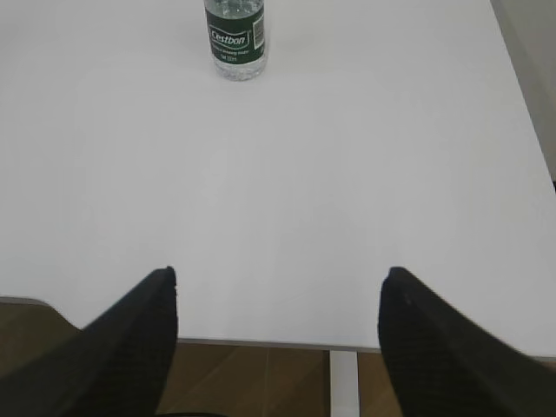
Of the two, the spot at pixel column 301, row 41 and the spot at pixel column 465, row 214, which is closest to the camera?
the spot at pixel column 465, row 214
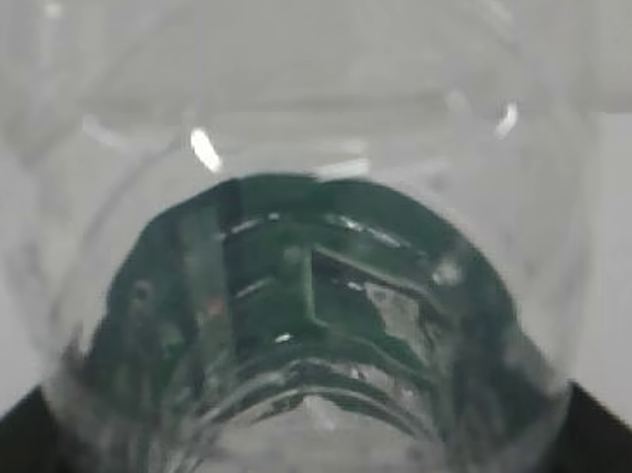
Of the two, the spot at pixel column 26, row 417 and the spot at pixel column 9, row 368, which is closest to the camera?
the spot at pixel column 26, row 417
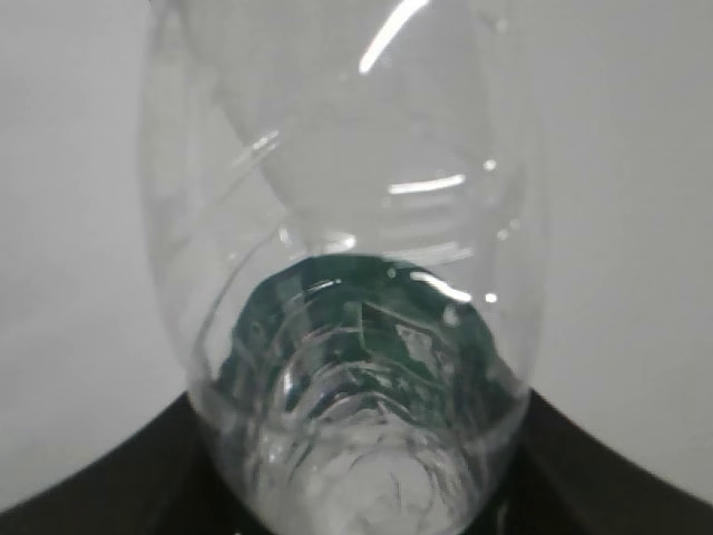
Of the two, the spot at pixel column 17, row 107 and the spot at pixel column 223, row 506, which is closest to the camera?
the spot at pixel column 223, row 506
